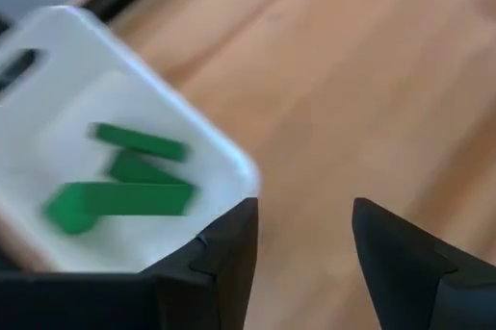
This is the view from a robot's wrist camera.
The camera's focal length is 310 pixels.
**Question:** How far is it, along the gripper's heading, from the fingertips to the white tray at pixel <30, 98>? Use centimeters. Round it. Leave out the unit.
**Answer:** 15

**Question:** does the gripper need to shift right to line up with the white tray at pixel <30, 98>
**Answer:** no

